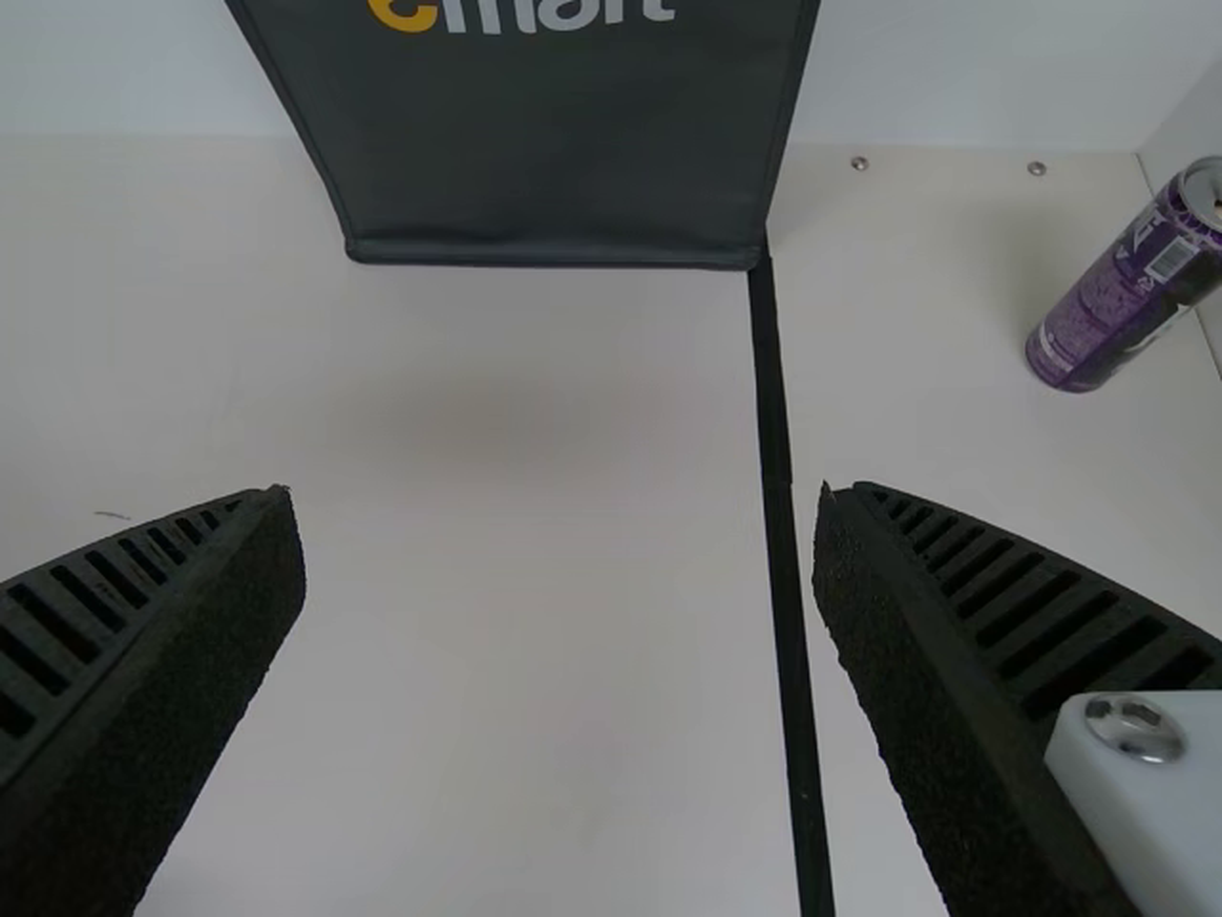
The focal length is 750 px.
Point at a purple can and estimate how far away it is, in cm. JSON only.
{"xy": [1127, 287], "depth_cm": 41.8}
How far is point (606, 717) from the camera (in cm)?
41.3
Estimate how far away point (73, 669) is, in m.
0.073
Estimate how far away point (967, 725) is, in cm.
6.9
